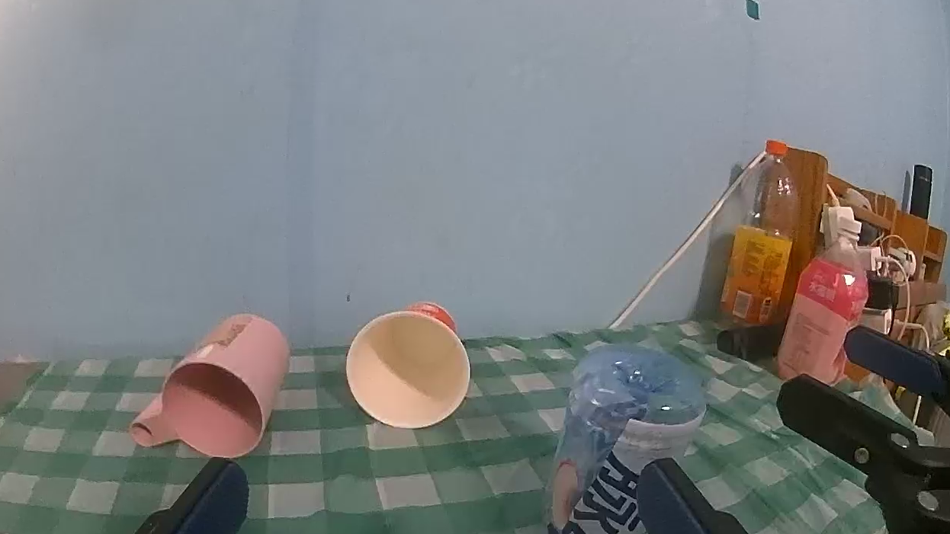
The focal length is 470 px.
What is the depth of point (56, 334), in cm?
36.9
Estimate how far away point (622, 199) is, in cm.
50.1
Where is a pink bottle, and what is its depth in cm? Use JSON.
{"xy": [825, 313], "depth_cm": 37.6}
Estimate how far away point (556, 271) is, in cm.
51.1
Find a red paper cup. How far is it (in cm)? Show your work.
Pixel: (409, 370)
Endpoints: (347, 382), (467, 358)
Span in pixels = √((467 - 347)² + (382 - 358)²) = 122 px
True span ≈ 9.1 cm
Distance = focal length · true span / span in pixels = 470 · 9.1 / 122 = 35.1 cm
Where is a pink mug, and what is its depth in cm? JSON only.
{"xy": [223, 397], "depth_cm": 31.4}
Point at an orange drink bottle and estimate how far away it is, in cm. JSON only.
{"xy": [760, 244], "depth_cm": 49.3}
